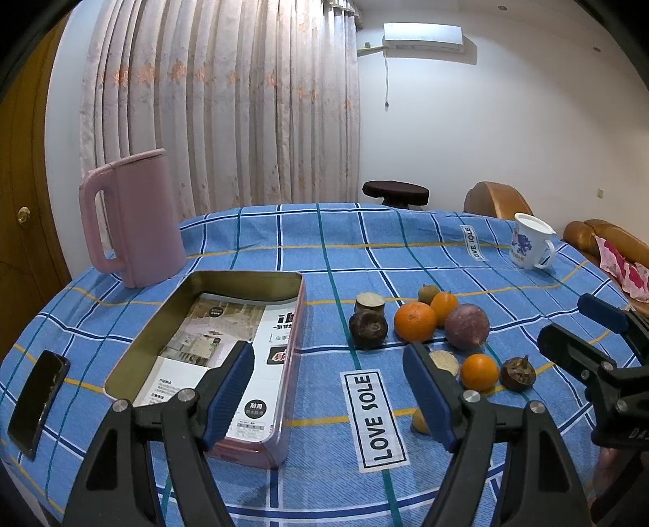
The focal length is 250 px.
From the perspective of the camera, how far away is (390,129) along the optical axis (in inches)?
87.19

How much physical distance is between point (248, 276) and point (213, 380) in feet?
0.715

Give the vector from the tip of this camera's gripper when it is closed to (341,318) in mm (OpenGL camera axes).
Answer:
(17, -10, -152)

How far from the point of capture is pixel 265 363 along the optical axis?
0.221 metres

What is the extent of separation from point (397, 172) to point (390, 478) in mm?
2722

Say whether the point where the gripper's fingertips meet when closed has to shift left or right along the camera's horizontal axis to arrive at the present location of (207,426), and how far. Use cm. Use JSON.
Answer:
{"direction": "left", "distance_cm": 3.7}

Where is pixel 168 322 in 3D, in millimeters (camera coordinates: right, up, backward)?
(-174, -47, -231)

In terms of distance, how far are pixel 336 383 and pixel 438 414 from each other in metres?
0.146

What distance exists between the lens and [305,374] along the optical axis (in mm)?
215

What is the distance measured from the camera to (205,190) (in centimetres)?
105.5

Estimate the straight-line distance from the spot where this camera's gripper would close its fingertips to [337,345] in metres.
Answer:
0.121

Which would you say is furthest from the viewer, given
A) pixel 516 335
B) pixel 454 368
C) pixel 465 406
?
pixel 516 335

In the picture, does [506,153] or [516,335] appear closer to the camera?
[516,335]

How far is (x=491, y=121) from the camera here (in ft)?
5.515

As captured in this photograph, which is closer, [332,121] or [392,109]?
[332,121]

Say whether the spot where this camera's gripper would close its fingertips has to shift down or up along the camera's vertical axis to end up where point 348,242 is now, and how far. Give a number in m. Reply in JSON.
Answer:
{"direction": "up", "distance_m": 0.102}

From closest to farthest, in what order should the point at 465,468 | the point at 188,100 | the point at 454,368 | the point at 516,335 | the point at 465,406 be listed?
1. the point at 465,468
2. the point at 465,406
3. the point at 454,368
4. the point at 516,335
5. the point at 188,100

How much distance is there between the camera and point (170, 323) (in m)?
0.236

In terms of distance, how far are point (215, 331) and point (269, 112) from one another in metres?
1.382

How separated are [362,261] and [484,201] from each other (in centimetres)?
143.7

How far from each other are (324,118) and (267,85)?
0.818m

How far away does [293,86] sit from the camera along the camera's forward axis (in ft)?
4.229

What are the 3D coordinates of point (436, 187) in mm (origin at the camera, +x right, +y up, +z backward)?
(1151, 969, -2325)

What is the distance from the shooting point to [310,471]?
134 mm

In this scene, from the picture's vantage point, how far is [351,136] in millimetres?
2185

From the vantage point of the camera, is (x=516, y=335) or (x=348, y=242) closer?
(x=516, y=335)

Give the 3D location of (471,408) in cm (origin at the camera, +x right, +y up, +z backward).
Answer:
(4.6, -4.2, -6.2)
